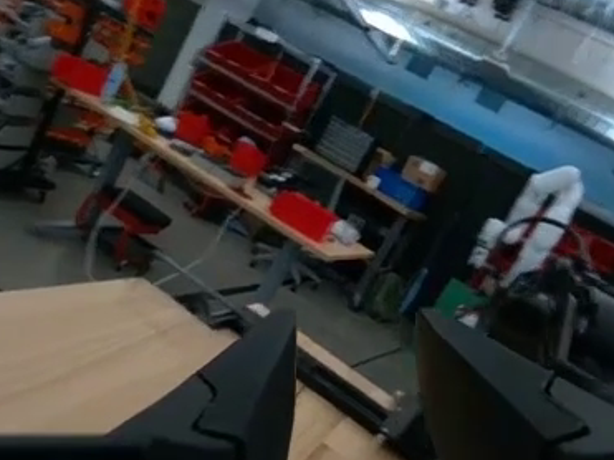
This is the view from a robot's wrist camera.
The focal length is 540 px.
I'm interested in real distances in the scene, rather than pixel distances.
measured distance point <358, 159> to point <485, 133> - 4 feet
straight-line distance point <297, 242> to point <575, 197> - 4 feet
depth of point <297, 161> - 15 feet
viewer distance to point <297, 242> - 8 feet
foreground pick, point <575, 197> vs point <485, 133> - point <575, 197>
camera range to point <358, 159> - 15 feet
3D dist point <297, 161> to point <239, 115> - 2 feet
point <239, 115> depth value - 16 feet
